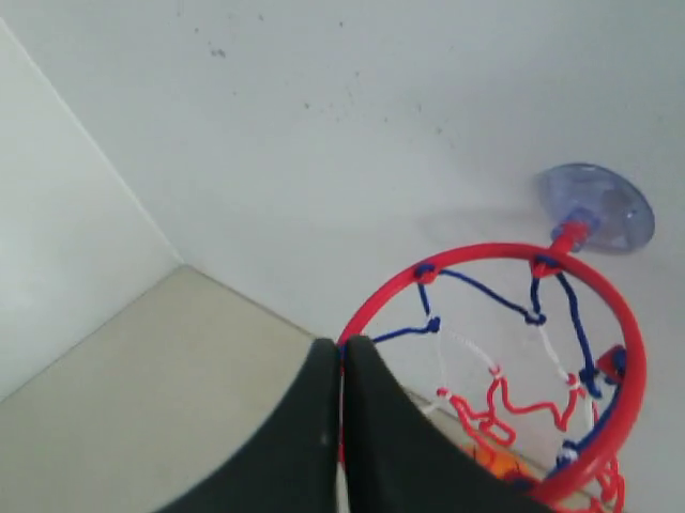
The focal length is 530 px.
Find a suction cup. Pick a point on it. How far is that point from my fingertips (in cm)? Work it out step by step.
Where the fingertips would meet: pixel (338, 374), depth ~ 12.0 cm
Suction cup: pixel (595, 203), depth ~ 18.8 cm
Forward = object depth - fingertip depth = 18.8 - 12.0 = 6.8 cm
Right of the fingertips ~ 9.1 cm
Down from the fingertips ~ -4.3 cm
Total distance = sqrt(forward**2 + right**2 + down**2) = sqrt(6.8**2 + 9.1**2 + (-4.3)**2) = 12.1 cm
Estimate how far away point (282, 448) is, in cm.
7.3
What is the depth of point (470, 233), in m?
0.251
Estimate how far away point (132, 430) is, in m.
0.567
